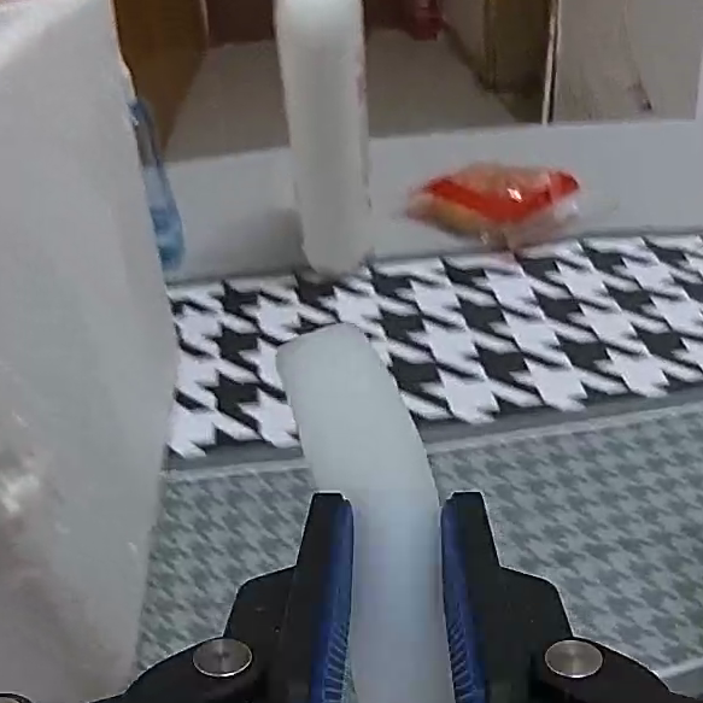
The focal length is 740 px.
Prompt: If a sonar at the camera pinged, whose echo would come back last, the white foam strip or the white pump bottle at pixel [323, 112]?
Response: the white pump bottle

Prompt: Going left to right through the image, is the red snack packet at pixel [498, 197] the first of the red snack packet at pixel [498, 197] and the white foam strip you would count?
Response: no

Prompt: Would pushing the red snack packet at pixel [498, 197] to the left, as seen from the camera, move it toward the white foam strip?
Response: yes

